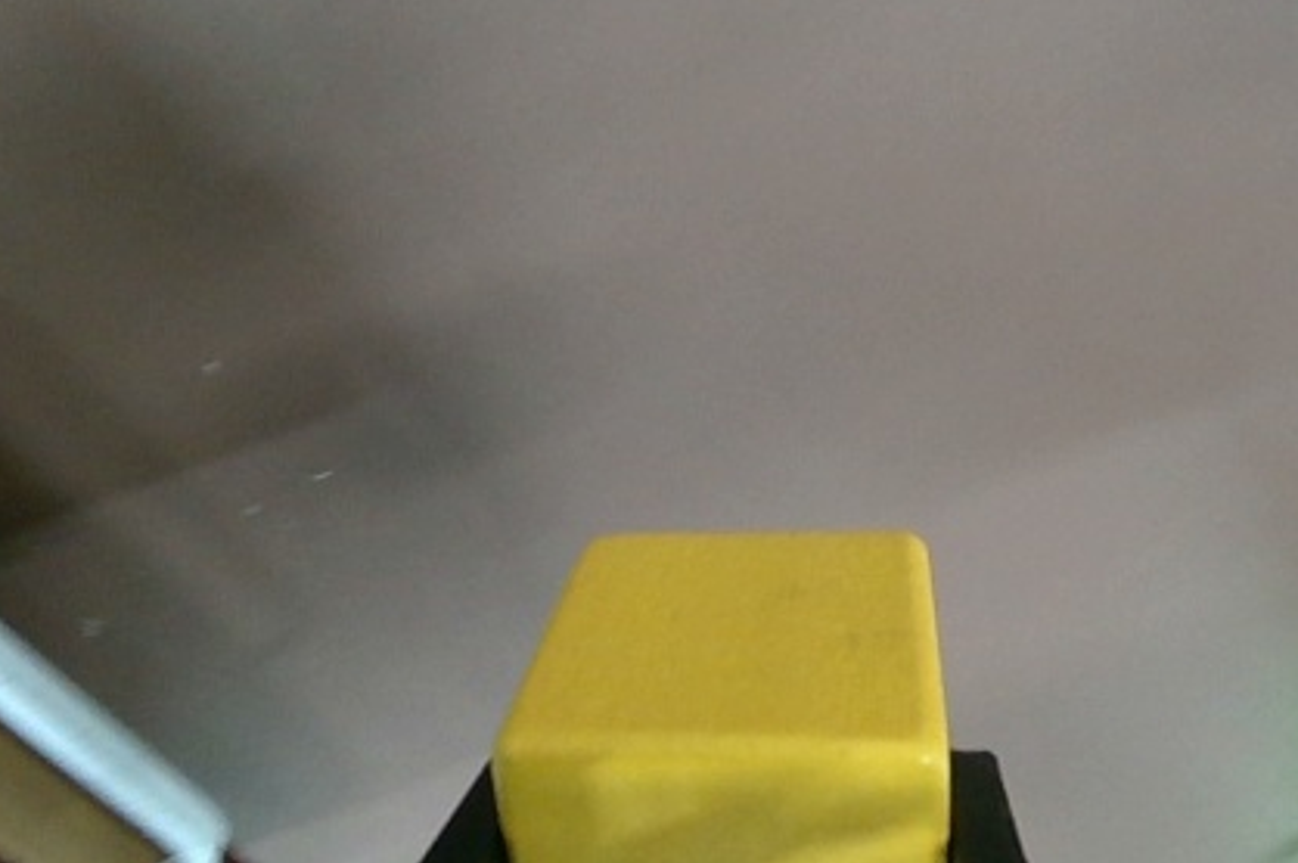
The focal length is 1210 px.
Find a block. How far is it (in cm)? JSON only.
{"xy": [728, 790], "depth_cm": 12.6}
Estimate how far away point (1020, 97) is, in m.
0.385
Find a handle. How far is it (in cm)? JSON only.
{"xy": [35, 687], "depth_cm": 30.0}
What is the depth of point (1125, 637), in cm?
52.1
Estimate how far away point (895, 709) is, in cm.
13.2
